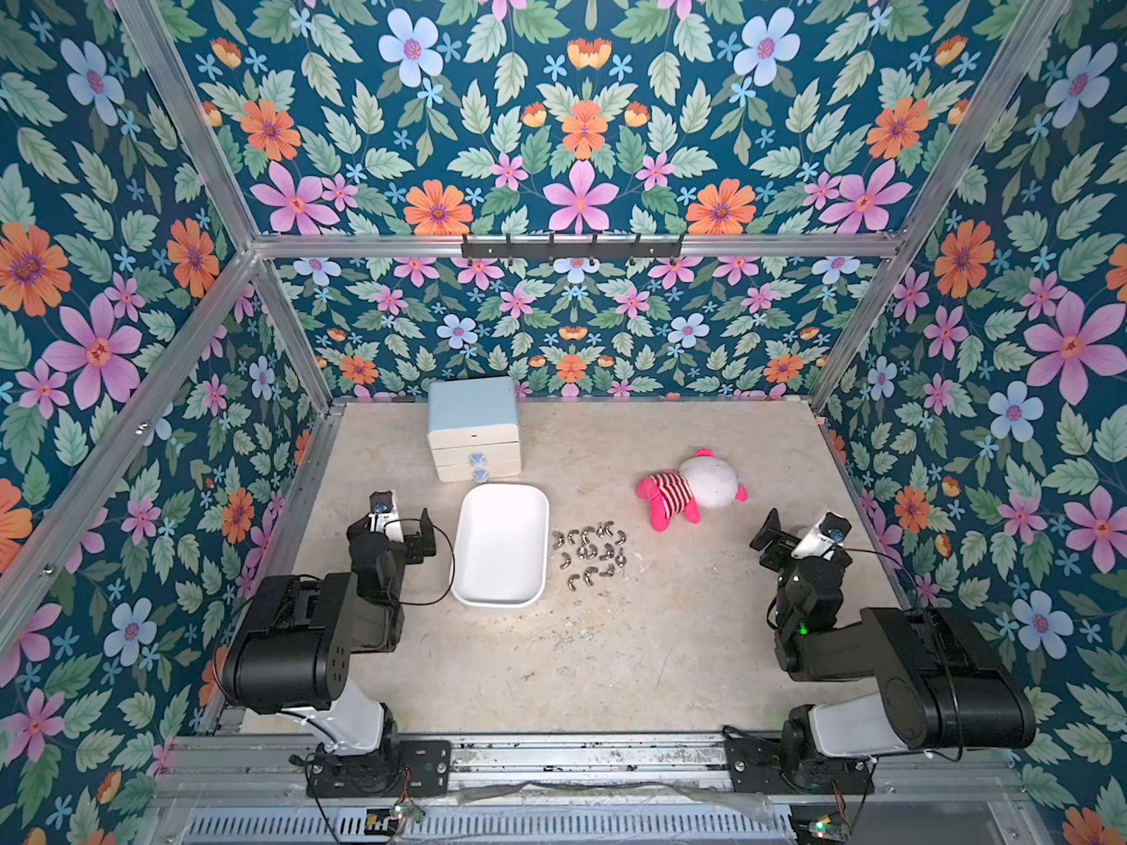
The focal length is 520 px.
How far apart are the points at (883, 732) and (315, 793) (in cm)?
72.7
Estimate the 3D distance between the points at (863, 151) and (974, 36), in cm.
17.2
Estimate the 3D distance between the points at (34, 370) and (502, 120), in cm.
69.4
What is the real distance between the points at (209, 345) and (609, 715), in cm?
89.7
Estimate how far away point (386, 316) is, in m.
1.091
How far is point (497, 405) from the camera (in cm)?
100.5
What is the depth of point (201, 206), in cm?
84.3
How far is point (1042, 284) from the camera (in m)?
0.706
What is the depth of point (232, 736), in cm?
79.9
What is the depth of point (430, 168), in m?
0.853
